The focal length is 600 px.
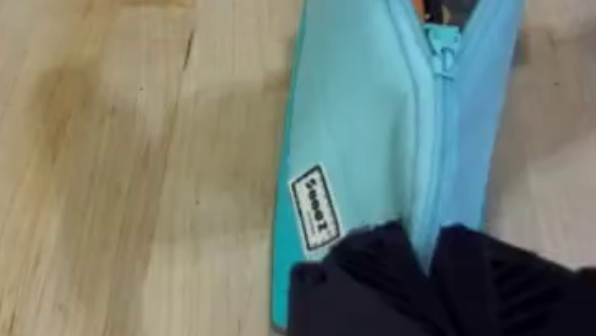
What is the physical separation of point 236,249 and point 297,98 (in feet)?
0.246

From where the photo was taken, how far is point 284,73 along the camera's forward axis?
33.8 centimetres

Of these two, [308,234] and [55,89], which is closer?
[308,234]

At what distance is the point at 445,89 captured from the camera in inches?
8.42

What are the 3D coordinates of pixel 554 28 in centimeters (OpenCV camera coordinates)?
(15.1, -8.2, 36.4)

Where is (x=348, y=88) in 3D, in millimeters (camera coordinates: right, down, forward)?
(19, -31, 234)

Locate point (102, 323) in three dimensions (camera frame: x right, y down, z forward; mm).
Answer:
(-85, 67, 255)

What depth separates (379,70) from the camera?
0.224 m

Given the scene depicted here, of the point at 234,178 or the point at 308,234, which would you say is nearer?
the point at 308,234

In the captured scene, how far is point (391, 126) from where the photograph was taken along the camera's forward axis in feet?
0.712

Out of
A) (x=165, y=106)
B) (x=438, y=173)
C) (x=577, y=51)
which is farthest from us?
(x=577, y=51)

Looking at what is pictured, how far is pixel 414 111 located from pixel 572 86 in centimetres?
17.1

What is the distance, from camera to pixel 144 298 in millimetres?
262

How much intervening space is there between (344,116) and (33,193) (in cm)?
16.1

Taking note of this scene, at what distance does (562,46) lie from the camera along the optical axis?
14.04 inches

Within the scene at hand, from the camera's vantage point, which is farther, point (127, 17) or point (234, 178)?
point (127, 17)

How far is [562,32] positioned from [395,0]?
0.596ft

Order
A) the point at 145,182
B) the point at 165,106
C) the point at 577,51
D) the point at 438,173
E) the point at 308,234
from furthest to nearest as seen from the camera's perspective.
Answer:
the point at 577,51 → the point at 165,106 → the point at 145,182 → the point at 308,234 → the point at 438,173

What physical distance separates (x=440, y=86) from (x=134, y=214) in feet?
0.510

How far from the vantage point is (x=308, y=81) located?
0.262 metres

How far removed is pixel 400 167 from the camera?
0.693 feet

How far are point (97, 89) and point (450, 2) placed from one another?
7.65 inches

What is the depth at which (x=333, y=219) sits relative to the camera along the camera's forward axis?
0.234 metres
